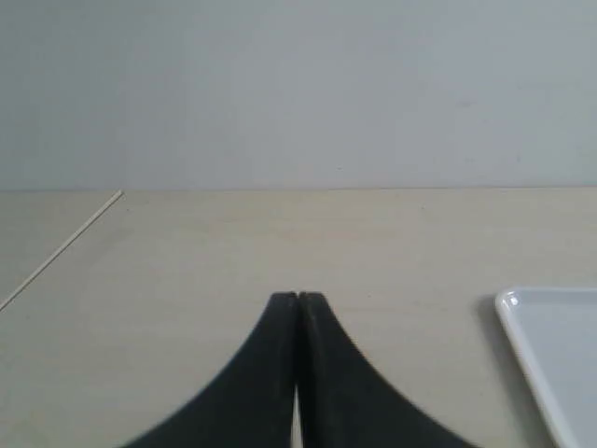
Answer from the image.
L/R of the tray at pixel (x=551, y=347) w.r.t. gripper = Right.
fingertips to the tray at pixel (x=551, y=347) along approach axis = 22.5 cm.
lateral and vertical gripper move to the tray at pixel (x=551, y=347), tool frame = Right: 21.5 cm / down: 18.1 cm.
